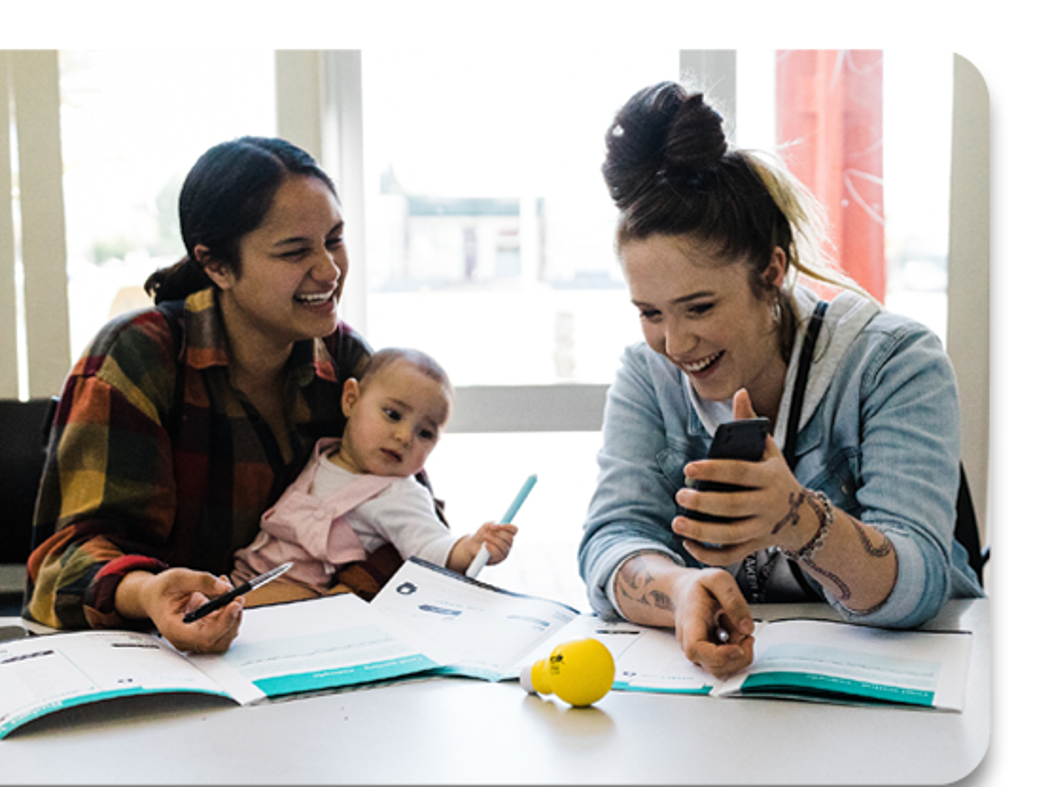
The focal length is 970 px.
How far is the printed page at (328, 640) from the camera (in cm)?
88.9
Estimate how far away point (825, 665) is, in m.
0.835
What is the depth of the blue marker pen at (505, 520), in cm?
119.8
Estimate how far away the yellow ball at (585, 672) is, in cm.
76.9
